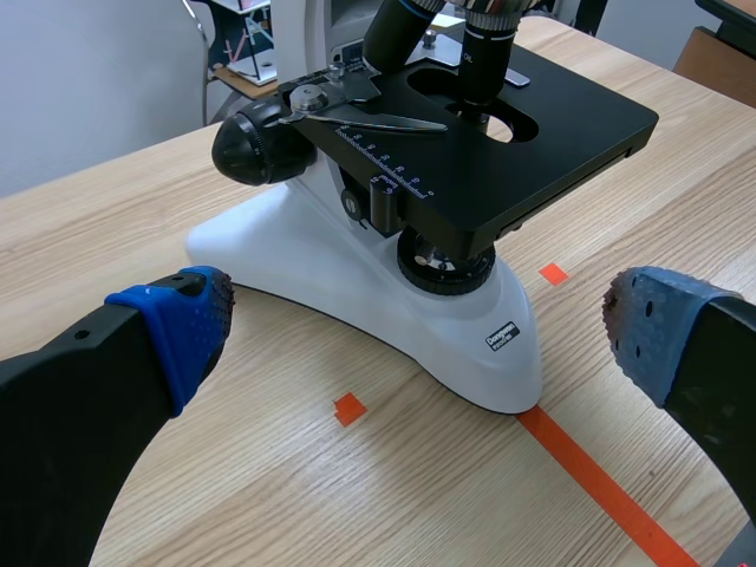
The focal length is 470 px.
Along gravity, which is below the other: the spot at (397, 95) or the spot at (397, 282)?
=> It's the spot at (397, 282).
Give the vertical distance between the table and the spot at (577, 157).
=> It's 18.4 cm up.
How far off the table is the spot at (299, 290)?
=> Its height is 3.3 cm.
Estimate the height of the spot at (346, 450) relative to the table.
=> Its height is 0.0 cm.
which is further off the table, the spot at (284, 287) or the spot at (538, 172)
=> It's the spot at (538, 172).
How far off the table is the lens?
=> The camera is at 30.6 cm.
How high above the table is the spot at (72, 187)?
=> Its height is 0.0 cm.
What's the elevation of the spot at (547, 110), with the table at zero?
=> Its height is 18.4 cm.
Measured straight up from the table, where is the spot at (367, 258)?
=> It's 6.7 cm up.
